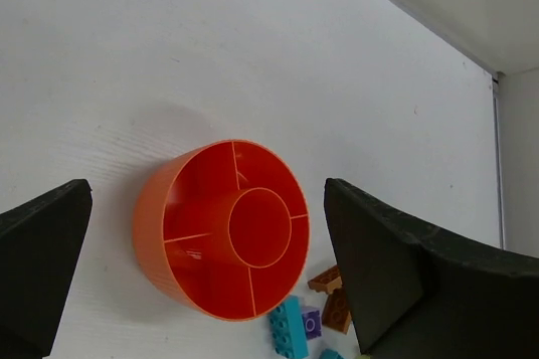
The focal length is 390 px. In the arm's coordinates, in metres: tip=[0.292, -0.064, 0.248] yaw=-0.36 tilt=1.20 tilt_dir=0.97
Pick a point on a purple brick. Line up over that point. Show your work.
Purple brick: pixel (312, 324)
Spot straight below the gripper: (75, 219)
Offset right in the picture ≈ 0.261 m
Offset up in the picture ≈ -0.111 m
Picture right, in the arm's axes = (cos(yaw), sin(yaw)) = (cos(-0.36), sin(-0.36)) = (0.936, -0.352)
Picture up, in the arm's axes = (-sin(yaw), cos(yaw)) = (0.352, 0.936)
Move = offset right × picture right + offset up × picture up = 0.261 × (0.936, -0.352) + (-0.111) × (0.352, 0.936) = (0.205, -0.196) m
New position = tip + move = (0.292, -0.064) + (0.205, -0.196) = (0.497, -0.260) m
Distance to move = √(0.205² + (-0.196)²) = 0.284 m
Lined up to begin with (within 0.02 m)? 0.284 ≥ 0.02, so no
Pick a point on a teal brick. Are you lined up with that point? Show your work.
Teal brick: pixel (285, 319)
Spot straight below the gripper: (75, 219)
Offset right in the picture ≈ 0.215 m
Offset up in the picture ≈ -0.101 m
Picture right, in the arm's axes = (cos(yaw), sin(yaw)) = (cos(-0.36), sin(-0.36)) = (0.936, -0.352)
Picture up, in the arm's axes = (-sin(yaw), cos(yaw)) = (0.352, 0.936)
Move = offset right × picture right + offset up × picture up = 0.215 × (0.936, -0.352) + (-0.101) × (0.352, 0.936) = (0.166, -0.170) m
New position = tip + move = (0.292, -0.064) + (0.166, -0.170) = (0.458, -0.234) m
Distance to move = √(0.166² + (-0.170)²) = 0.238 m
Lined up (within 0.02 m)? 0.238 ≥ 0.02, so no
